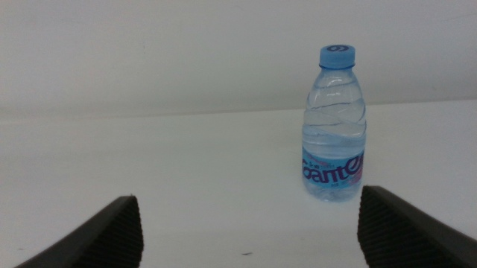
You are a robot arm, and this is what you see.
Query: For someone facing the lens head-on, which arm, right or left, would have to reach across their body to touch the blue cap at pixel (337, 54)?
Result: Right
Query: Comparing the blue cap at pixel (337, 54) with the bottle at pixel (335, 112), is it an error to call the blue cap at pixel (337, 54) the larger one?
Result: Yes
